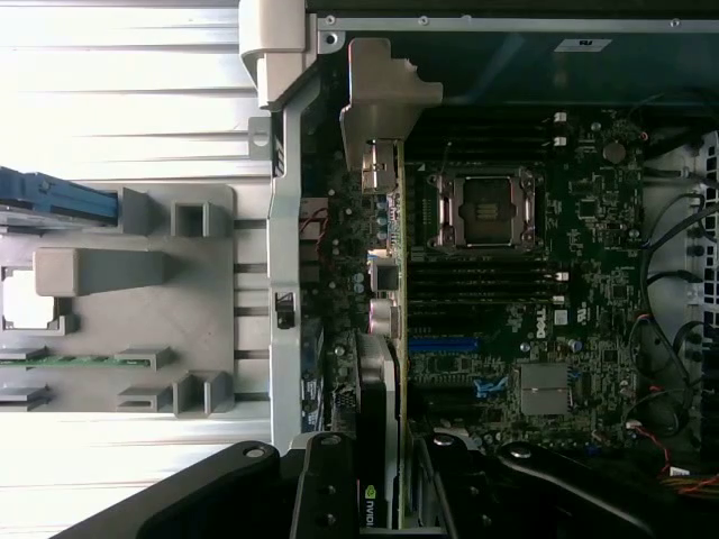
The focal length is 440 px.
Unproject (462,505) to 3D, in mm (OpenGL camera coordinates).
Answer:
(19, -42, -79)

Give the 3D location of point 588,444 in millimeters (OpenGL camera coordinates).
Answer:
(208, -154, -398)

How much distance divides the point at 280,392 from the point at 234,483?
0.499 ft

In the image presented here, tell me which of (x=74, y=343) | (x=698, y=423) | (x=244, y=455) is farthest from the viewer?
(x=74, y=343)

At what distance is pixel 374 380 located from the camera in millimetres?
138

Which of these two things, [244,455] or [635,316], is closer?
[244,455]

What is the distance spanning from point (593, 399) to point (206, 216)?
374mm

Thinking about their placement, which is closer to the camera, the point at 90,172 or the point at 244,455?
the point at 244,455

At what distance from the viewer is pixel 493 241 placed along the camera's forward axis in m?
0.385

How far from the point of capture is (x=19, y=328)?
1.248ft

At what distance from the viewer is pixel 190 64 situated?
0.396 metres

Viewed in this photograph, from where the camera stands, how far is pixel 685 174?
40.2 centimetres

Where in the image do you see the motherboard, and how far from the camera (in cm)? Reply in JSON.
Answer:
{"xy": [561, 281], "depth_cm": 38.1}

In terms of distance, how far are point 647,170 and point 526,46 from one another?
0.205 m

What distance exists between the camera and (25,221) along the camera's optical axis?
1.049 feet

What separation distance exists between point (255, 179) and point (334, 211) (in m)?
0.081

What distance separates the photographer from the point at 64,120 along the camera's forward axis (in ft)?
1.301

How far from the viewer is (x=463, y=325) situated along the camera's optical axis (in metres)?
0.390

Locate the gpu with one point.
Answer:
(390, 371)
